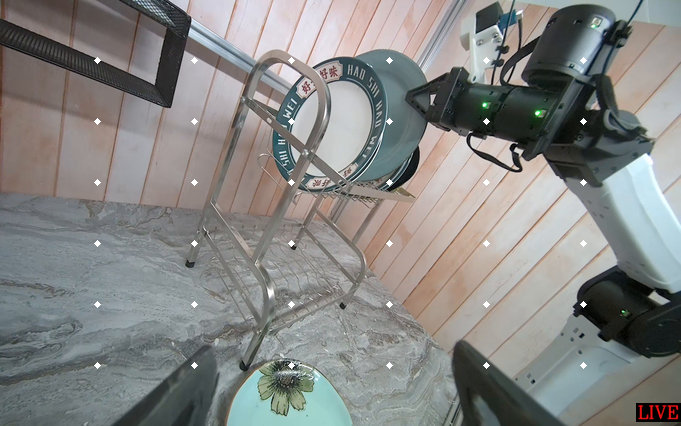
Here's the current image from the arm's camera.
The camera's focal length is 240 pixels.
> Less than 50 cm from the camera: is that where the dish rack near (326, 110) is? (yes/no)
Yes
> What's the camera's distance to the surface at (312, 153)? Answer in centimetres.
Depth: 30.5 cm.
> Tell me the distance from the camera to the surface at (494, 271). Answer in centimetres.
About 72.2 cm.
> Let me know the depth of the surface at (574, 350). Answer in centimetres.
Estimated at 37.8 cm.
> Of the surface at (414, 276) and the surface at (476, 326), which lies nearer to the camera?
It's the surface at (476, 326).
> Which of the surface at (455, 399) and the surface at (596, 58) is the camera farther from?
I'd go with the surface at (455, 399).
